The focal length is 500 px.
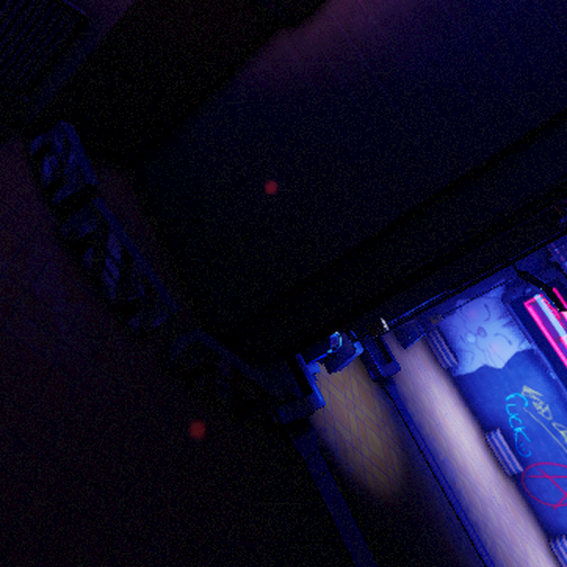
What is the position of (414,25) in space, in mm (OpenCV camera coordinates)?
(2260, -4562, 9214)

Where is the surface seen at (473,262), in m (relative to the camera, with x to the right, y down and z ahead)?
(5.94, -0.66, 16.57)

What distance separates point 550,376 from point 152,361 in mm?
24176

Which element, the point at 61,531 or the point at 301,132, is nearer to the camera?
the point at 61,531

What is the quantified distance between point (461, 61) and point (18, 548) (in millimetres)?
9640

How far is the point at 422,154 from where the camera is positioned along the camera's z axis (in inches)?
357

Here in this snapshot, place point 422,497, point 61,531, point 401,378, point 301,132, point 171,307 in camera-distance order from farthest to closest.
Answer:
point 401,378, point 422,497, point 301,132, point 171,307, point 61,531

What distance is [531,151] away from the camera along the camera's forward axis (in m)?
8.76

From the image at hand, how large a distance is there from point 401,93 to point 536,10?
2.26m

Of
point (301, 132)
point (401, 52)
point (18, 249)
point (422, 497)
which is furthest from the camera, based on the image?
point (422, 497)

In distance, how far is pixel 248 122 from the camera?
10.6 metres

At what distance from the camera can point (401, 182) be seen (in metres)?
9.20

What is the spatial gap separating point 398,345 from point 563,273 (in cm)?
904

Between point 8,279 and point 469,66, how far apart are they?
27.0ft

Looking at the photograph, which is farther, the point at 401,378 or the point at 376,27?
the point at 401,378

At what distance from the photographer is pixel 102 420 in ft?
23.8

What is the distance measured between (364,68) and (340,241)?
325cm

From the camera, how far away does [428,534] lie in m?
14.6

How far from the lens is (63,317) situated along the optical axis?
7699 millimetres

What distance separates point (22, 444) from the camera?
6.03 meters

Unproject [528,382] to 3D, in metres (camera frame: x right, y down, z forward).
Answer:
(12.55, 5.19, 27.24)

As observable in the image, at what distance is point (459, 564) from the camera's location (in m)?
15.3
